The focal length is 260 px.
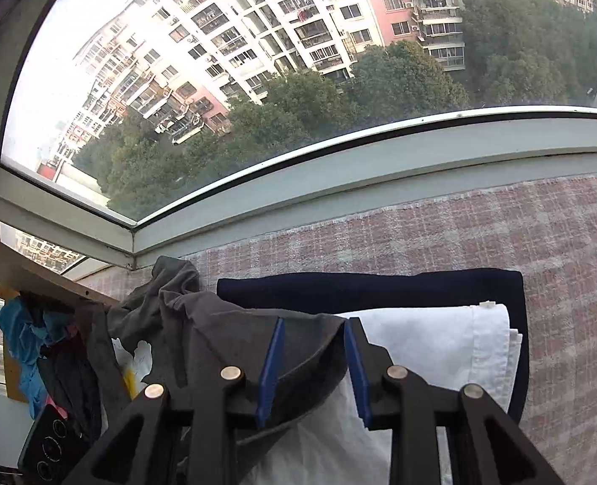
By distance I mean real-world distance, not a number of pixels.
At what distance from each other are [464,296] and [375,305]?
2.61 inches

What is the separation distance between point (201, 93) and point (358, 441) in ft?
0.984

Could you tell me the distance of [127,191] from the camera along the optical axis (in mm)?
313

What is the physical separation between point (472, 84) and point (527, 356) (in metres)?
0.236

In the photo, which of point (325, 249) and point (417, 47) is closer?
point (417, 47)

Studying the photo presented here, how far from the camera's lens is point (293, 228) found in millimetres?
265

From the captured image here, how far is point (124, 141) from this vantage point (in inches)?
9.00

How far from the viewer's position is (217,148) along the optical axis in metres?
0.265

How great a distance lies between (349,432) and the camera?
5.27 inches

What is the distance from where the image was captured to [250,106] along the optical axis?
21.6 cm

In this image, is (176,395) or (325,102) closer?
(176,395)

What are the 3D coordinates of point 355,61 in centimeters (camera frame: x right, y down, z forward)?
(4.3, -14.8, 17.1)

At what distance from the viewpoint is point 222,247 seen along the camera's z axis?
0.304 m

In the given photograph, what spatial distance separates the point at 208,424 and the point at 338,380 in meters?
0.103

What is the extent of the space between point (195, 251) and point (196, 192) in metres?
0.078

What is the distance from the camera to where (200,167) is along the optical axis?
290 millimetres

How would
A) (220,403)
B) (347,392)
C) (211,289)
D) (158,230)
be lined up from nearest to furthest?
(220,403)
(347,392)
(211,289)
(158,230)

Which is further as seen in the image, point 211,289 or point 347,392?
point 211,289

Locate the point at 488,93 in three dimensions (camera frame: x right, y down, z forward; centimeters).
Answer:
(17.8, -14.8, 17.0)

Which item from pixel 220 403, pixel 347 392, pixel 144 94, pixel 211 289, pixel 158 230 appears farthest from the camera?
pixel 158 230

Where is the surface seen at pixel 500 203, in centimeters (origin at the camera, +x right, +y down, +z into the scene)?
(17.8, -3.8, 17.8)

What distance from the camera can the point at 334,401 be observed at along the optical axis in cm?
14.3

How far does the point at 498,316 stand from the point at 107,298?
536 mm
